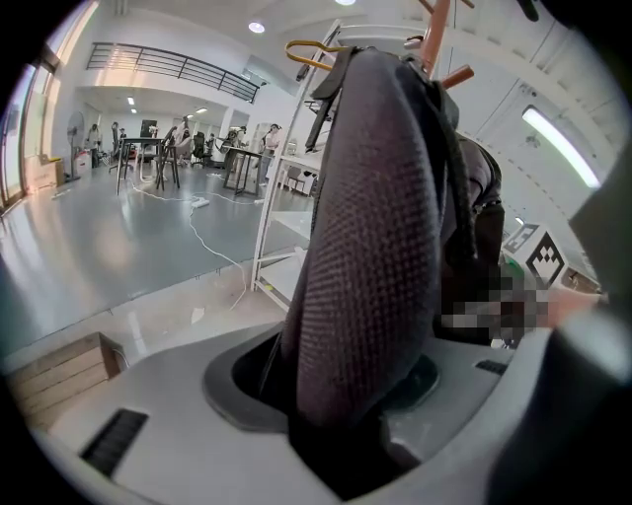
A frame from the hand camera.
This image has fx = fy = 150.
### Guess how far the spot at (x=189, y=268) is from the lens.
In this image, the depth of the spot at (x=189, y=268) is roughly 73.2 cm.

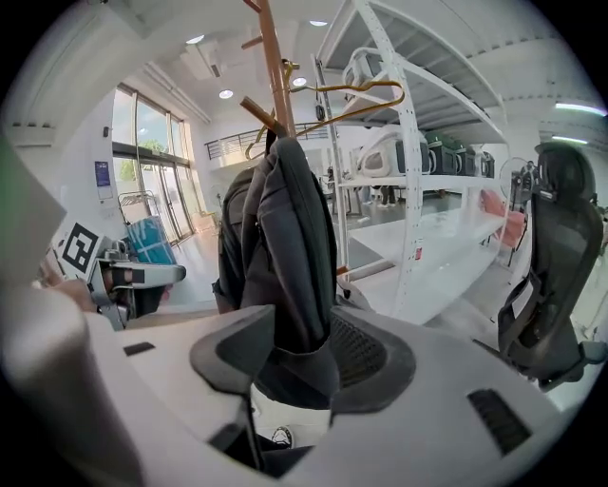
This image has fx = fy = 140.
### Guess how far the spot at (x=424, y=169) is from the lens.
In this image, the depth of the spot at (x=424, y=169) is roughly 52.9 cm.

